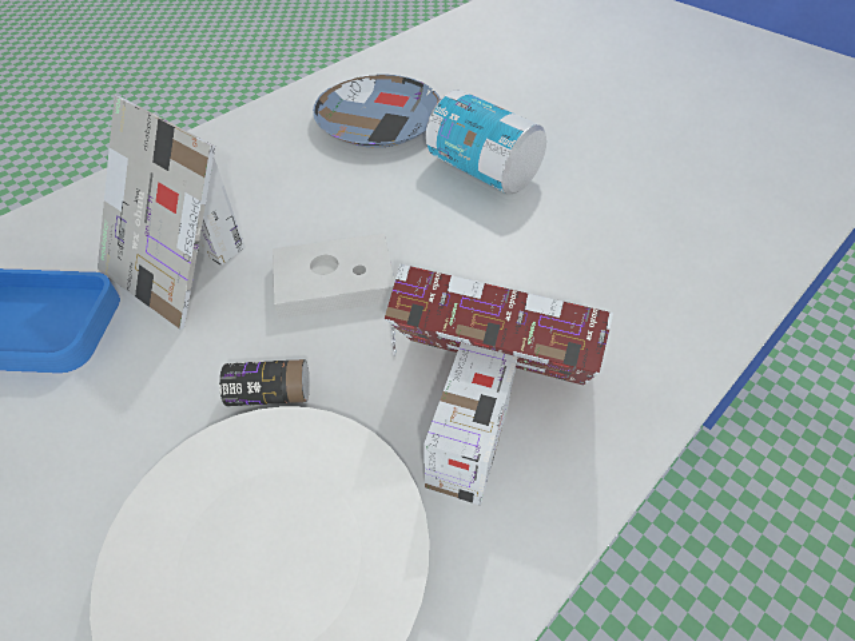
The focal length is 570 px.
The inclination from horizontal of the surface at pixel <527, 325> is 30 deg.
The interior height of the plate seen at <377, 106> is 1.4 cm.
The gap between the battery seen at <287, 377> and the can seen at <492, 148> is 26.9 cm.
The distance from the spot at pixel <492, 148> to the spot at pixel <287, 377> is 30.2 cm.
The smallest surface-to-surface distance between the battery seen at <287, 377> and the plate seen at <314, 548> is 0.7 cm.
